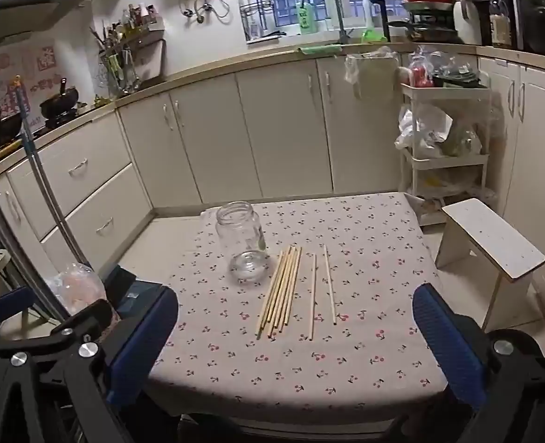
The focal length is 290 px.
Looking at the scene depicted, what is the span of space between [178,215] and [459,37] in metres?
1.86

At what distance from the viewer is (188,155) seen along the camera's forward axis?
1.48 m

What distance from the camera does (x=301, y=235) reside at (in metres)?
0.62

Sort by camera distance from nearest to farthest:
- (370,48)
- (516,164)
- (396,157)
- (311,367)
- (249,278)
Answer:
(311,367) < (249,278) < (516,164) < (370,48) < (396,157)

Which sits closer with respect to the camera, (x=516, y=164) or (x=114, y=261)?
(x=516, y=164)

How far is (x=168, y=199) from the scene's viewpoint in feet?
5.52

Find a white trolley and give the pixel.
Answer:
(444, 139)

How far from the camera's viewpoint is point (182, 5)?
1.43m

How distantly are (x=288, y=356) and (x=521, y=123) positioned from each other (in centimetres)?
105.2

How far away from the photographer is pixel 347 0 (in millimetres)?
1351

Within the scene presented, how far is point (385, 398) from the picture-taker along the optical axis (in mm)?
284

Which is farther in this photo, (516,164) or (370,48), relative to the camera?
(370,48)

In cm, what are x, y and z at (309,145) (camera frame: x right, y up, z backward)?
(17.4, 36.0, -131.8)

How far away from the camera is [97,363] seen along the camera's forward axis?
0.07 m

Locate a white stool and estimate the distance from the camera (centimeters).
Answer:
[491, 249], 63.5 centimeters

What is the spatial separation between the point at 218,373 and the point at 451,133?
107.1 cm

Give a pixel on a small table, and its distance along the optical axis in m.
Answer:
(368, 358), 0.339 m

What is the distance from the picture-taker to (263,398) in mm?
326

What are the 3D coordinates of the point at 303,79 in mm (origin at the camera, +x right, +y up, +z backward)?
(126, 618, -1141)

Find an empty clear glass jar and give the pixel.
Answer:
(244,243)

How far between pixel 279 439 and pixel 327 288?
48.0 centimetres
